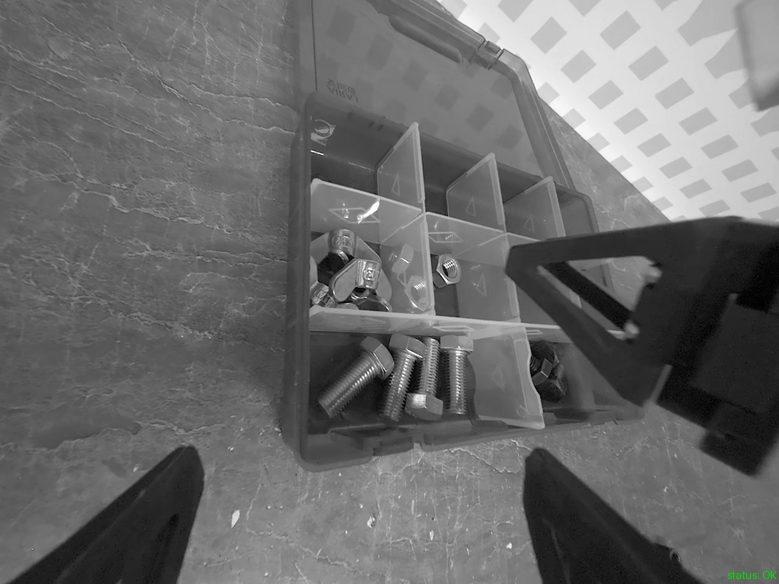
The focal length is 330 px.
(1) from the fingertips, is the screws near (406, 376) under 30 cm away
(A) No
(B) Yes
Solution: (B) Yes
